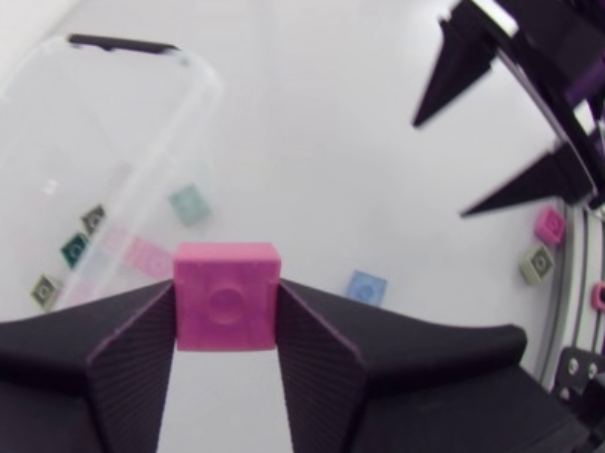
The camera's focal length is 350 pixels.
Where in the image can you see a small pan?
not in view
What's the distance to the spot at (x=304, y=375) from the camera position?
7.4 cm
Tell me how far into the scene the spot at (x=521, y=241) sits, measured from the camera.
33.7 cm
